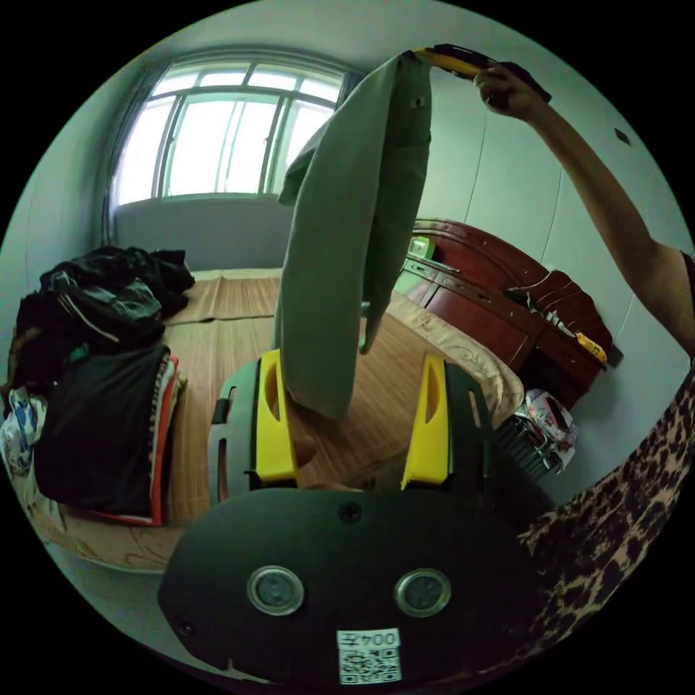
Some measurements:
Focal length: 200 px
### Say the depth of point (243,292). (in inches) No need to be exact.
44 inches

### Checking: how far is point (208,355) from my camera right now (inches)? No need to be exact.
24 inches

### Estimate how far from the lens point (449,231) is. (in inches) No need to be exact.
52 inches

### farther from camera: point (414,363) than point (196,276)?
no

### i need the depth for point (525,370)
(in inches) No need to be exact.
33 inches

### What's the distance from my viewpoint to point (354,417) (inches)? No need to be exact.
21 inches

